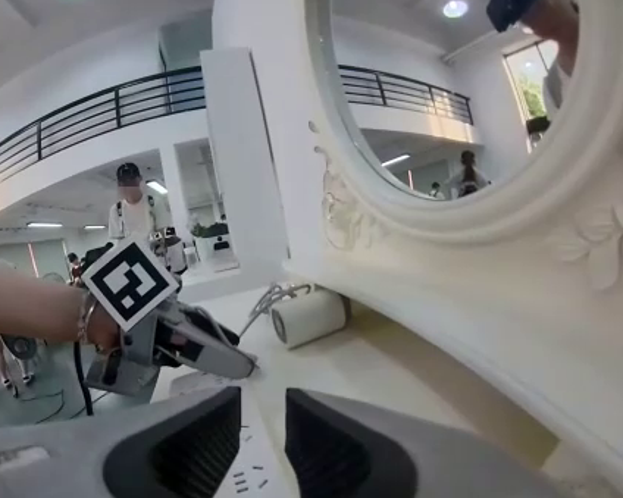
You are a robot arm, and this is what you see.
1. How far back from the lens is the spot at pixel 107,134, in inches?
About 88.4 inches.
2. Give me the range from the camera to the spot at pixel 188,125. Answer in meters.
About 2.700 meters.
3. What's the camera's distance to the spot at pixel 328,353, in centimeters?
About 29.6 centimeters.
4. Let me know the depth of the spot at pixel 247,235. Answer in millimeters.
About 998 millimeters.
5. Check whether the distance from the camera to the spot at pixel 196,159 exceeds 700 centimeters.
Nope.
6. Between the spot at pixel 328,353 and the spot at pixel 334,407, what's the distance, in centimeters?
About 23.1 centimeters.
